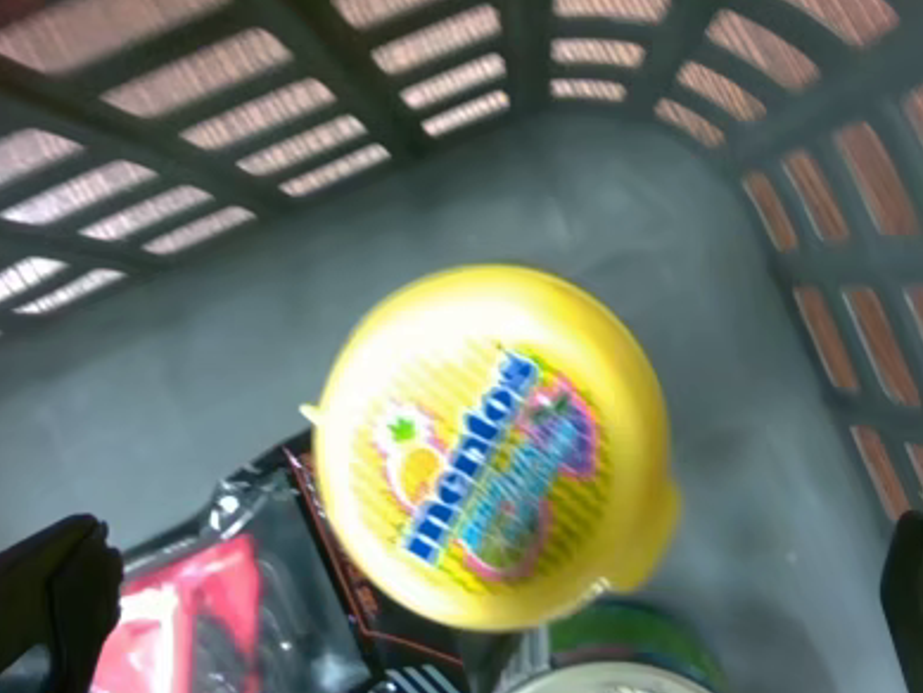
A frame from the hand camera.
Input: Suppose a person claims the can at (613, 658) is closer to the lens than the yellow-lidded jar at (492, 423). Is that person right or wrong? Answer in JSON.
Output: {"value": "wrong"}
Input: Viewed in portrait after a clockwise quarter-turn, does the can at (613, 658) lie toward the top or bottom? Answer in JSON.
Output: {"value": "bottom"}
